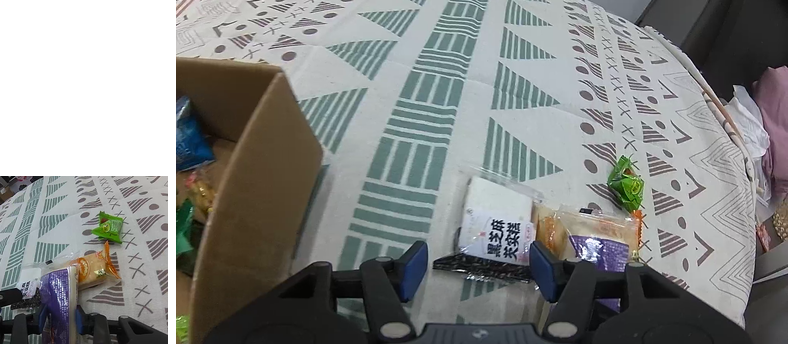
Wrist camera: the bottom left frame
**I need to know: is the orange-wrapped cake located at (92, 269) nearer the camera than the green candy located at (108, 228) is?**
yes

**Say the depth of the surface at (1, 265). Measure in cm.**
It's 28.7 centimetres away.

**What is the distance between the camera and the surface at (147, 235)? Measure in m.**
I'd say 0.186 metres.

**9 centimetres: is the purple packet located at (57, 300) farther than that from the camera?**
yes

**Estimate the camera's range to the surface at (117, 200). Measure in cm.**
I'd say 24.7 centimetres.

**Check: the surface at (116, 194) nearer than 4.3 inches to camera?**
no

